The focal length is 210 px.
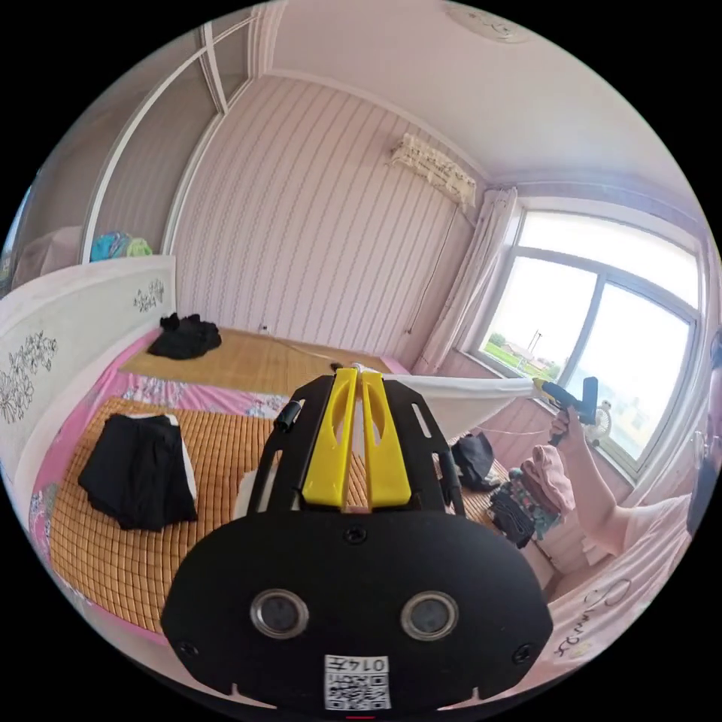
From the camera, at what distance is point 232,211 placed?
40.52 inches

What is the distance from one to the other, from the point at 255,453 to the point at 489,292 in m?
2.321

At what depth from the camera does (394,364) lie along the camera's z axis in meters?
1.939

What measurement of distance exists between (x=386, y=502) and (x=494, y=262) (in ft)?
7.656

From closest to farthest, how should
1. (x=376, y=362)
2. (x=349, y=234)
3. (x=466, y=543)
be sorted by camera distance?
(x=466, y=543), (x=349, y=234), (x=376, y=362)

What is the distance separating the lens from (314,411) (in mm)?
88

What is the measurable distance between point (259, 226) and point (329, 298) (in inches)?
30.15

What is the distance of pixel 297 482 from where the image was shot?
0.062 metres

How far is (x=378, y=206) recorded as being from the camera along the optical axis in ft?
4.628

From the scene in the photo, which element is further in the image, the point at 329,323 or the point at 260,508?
the point at 329,323

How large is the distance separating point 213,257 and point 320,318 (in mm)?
935

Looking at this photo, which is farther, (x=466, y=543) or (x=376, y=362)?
(x=376, y=362)

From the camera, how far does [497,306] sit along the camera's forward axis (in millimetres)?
1898

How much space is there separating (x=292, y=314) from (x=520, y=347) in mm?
2061

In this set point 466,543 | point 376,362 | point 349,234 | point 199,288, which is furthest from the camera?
point 376,362

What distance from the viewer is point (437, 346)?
2.035 m

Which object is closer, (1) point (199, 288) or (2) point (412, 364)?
(1) point (199, 288)

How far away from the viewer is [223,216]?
101.5cm

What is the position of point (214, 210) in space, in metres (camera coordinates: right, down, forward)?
(-0.998, -1.042, 0.941)

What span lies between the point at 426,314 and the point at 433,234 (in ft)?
2.609

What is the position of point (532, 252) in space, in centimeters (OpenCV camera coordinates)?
(165.2, -114.2, 150.8)

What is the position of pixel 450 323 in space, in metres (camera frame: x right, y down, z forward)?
(0.833, -0.429, 1.936)

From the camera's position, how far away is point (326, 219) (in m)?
1.318
